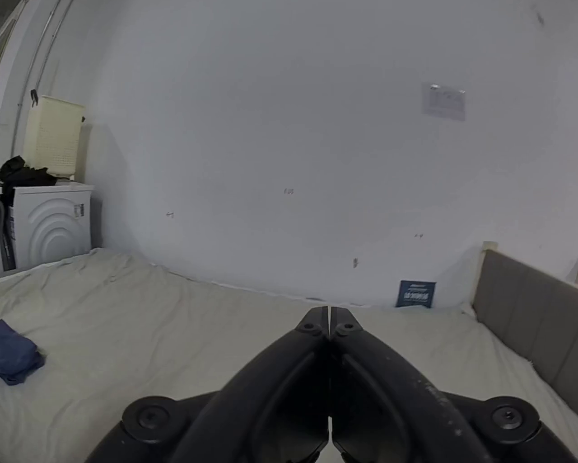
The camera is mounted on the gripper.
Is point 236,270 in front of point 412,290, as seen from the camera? no
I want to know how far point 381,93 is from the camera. 98.4cm
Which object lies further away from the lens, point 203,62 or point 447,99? point 203,62
